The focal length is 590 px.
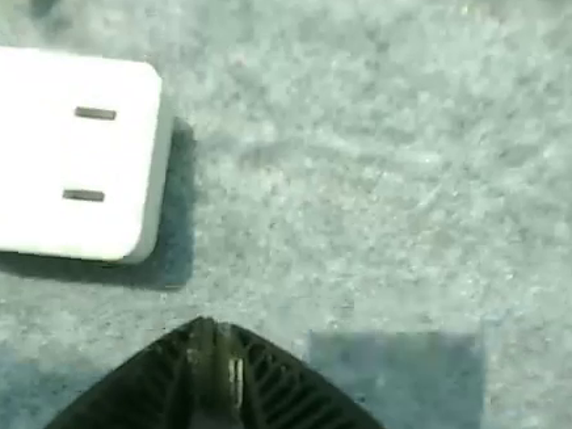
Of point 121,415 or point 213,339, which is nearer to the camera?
point 121,415

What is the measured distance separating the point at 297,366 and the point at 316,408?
0.036ft

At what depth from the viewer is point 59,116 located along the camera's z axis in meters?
0.103

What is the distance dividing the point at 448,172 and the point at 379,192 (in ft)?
0.046

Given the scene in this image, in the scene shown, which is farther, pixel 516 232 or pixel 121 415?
pixel 516 232

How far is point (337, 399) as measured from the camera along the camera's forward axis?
10.1cm

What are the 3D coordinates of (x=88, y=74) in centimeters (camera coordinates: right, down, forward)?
(-3.4, -2.4, 10.3)

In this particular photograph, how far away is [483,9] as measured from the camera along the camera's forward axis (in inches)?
4.51

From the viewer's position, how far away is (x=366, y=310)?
0.409ft

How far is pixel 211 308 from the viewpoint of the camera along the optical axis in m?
0.122

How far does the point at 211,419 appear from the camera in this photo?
0.119 m

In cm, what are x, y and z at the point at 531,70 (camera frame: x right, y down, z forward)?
(4.8, -2.8, 11.7)

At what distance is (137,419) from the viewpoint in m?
0.096

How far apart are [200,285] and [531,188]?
7.0cm

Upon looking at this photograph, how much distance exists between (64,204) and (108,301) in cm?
2.6

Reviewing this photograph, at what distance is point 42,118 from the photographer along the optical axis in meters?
0.103

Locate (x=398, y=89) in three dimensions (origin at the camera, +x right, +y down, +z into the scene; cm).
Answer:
(2.2, -2.4, 11.6)

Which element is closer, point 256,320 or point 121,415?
point 121,415

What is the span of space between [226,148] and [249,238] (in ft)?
0.061

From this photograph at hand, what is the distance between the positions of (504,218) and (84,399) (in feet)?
0.287

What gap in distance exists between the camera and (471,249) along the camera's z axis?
12.4 centimetres
